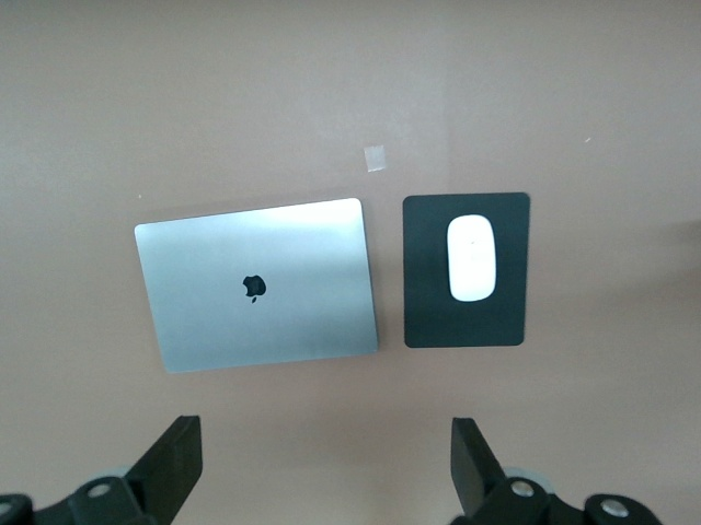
Input: How long is a straight line from the fingertips to the small white scrap located at (376, 161)?
Output: ~42.5 cm
Input: What's the distance between the gripper's fingertips and the laptop located at (256, 287)?
Output: ~42.1 cm
Input: In this picture, how far from the camera is the white mouse located at (471, 234)?
Output: ~55.1 cm
Input: State the lateral offset of the white mouse located at (471, 234) with respect to the gripper tips.
Output: right by 16.2 cm
Input: In the gripper's camera frame: up or down to point at the white mouse located at (471, 234)?
Output: up
